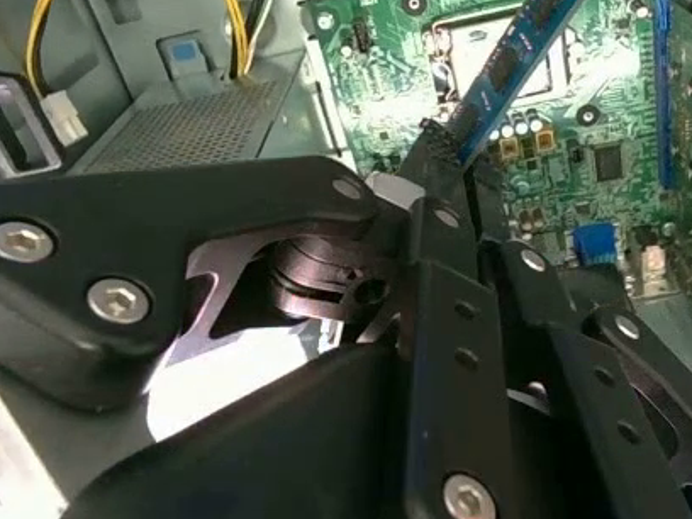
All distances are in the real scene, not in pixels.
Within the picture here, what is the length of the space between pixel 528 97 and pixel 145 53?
196 mm

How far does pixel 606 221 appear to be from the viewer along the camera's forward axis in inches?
14.39

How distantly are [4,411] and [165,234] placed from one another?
0.027 meters

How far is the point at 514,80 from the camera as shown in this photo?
0.484 feet

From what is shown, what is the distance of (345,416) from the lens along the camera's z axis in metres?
0.076

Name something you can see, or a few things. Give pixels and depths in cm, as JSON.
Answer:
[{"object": "ram", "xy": [541, 9], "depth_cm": 14.6}]

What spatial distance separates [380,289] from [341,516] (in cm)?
5.4

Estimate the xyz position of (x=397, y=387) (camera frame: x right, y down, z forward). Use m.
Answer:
(0.006, 0.015, 0.080)

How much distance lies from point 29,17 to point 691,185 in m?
0.300

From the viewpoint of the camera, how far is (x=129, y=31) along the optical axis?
341 mm

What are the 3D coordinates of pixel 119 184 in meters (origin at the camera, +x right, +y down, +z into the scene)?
(-0.030, -0.010, 0.091)

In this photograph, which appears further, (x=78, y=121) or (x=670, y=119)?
(x=670, y=119)

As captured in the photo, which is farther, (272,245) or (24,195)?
(272,245)

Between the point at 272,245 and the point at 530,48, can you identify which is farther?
the point at 530,48

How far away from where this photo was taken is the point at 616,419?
0.273 ft

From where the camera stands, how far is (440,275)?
9.7 centimetres

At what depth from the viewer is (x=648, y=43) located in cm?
30.7

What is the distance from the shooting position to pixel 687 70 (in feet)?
0.894
